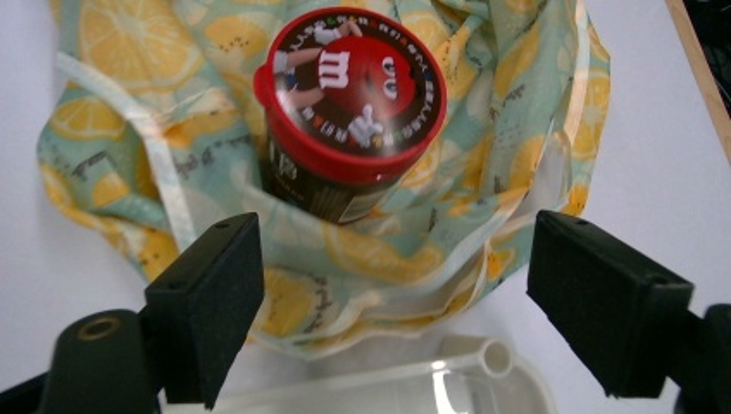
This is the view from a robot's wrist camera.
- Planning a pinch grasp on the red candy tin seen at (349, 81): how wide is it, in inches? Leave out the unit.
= 3.0
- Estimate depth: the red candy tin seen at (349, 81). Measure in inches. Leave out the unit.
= 5.0
